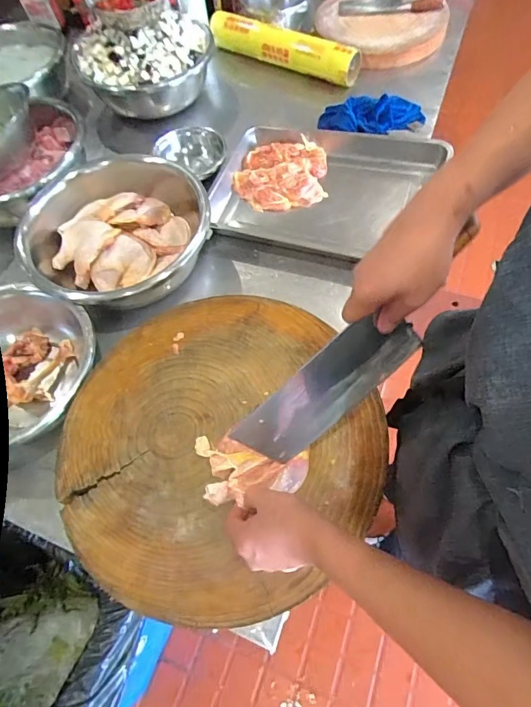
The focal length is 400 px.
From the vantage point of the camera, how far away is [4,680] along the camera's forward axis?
83.0 cm

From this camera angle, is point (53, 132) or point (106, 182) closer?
point (106, 182)

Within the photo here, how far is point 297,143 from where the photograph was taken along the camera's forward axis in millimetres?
940

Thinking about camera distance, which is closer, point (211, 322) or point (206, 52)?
point (211, 322)

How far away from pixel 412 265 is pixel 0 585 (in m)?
1.07

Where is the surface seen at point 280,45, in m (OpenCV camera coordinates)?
(0.042, -0.860, 1.099)

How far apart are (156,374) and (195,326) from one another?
0.10 meters

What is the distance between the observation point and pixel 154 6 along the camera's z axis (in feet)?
3.10

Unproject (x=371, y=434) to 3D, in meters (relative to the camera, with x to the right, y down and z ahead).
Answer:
(0.145, 0.112, 0.548)

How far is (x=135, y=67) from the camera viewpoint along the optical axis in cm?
96.1

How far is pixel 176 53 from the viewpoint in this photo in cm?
98.0

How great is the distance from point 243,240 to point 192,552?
2.085ft

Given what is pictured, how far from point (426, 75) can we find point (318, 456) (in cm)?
109.0

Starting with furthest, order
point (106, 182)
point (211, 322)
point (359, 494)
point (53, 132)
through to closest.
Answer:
point (53, 132)
point (106, 182)
point (211, 322)
point (359, 494)

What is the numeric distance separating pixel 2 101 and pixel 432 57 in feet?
3.65

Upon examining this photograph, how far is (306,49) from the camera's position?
3.527 ft

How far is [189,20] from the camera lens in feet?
3.45

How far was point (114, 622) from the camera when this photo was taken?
0.62m

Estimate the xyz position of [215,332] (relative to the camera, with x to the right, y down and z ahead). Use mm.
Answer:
(-82, -35, 654)

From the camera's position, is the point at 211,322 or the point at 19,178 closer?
the point at 211,322

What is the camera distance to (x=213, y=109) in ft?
3.67

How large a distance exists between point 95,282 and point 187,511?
50.3 centimetres

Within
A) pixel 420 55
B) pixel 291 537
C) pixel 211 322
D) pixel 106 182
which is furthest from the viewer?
pixel 420 55
